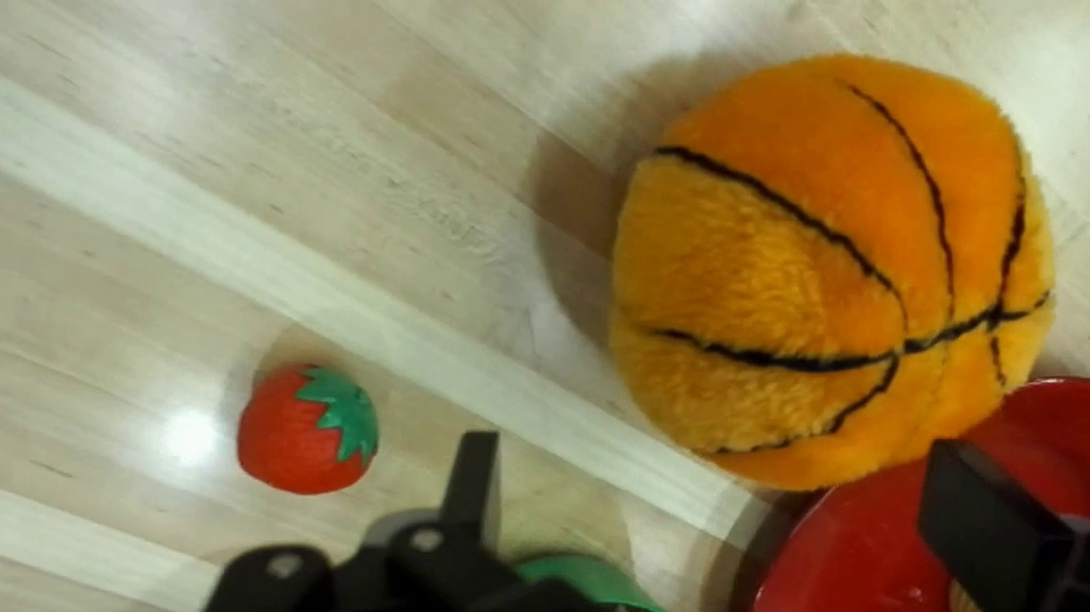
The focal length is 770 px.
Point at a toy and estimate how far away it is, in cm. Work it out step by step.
Pixel: (835, 273)
Endpoints: (608, 342), (1041, 195)
Apparent span = sqrt((1041 - 608)**2 + (342 - 195)**2) = 457 px
Actual span ~ 13.0 cm
Distance from the camera = focal length * actual span / apparent span = 770 * 13.0 / 457 = 21.9 cm
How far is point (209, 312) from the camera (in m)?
0.266
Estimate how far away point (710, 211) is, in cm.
21.2
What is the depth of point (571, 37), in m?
0.258
